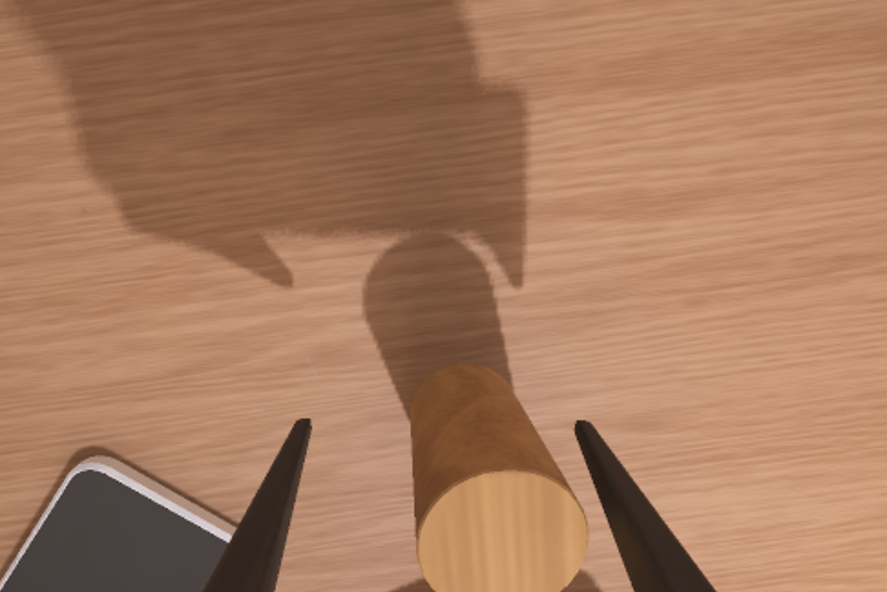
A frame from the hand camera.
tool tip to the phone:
16.4 cm
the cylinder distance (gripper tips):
2.5 cm
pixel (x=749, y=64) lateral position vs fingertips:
Right: 9.8 cm
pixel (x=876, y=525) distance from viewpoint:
20.6 cm
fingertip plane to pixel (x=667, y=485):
3.7 cm
